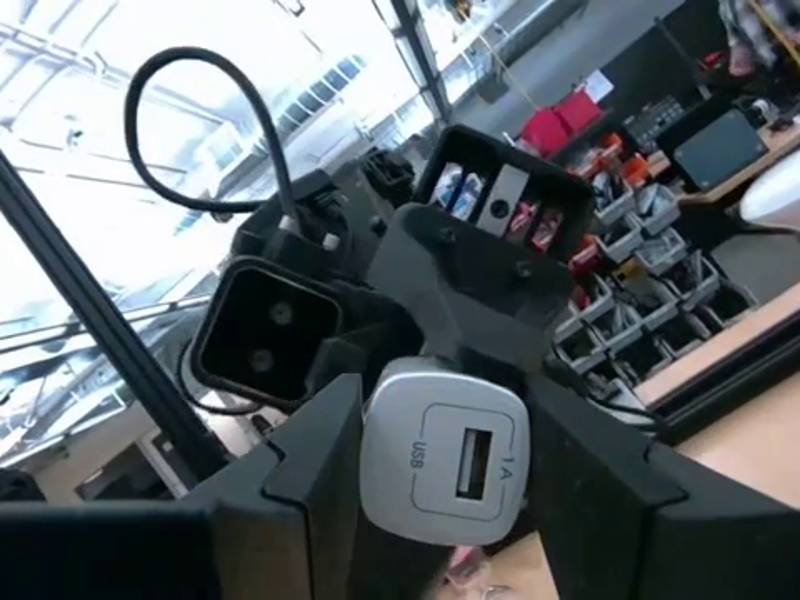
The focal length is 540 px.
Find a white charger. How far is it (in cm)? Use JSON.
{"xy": [445, 454], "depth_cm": 9.2}
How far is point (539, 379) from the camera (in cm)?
9.8
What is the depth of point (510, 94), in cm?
433.1
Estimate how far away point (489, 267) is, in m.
0.161
